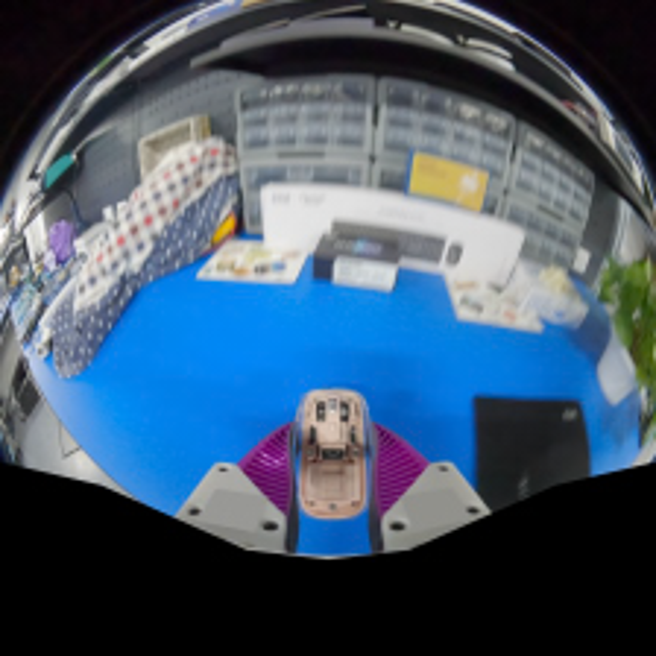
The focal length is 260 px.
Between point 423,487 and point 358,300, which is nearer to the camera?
point 423,487

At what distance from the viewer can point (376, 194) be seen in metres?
0.412

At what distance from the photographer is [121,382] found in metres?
0.279

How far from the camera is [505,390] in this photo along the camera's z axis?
0.285 metres

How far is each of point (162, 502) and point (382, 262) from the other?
46.0 centimetres

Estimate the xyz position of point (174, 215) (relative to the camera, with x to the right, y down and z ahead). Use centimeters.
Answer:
(-32.6, -23.6, 42.9)

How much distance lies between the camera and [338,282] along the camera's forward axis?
17.43 inches

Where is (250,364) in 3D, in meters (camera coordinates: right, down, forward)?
(-0.101, 0.048, 0.318)

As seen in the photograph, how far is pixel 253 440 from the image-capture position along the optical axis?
0.803 feet

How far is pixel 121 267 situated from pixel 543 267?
935 millimetres

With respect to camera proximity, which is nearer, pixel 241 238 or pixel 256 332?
pixel 256 332

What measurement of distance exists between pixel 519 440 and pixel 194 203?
70.4 cm

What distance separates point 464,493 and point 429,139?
53.1 centimetres

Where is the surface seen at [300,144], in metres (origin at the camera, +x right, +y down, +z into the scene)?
(-0.057, -0.368, 0.418)

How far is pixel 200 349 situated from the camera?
33.3cm

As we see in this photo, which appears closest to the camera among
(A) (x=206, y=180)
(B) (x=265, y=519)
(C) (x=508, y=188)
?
(B) (x=265, y=519)

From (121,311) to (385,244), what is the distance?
1.752 ft

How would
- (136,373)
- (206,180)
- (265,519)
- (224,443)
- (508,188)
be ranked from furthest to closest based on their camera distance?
(206,180)
(508,188)
(136,373)
(224,443)
(265,519)

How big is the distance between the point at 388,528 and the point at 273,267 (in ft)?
1.553

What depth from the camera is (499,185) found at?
37.5 cm

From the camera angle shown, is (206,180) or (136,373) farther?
(206,180)

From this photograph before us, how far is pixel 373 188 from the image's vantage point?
1.478 feet

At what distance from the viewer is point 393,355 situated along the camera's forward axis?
1.094ft
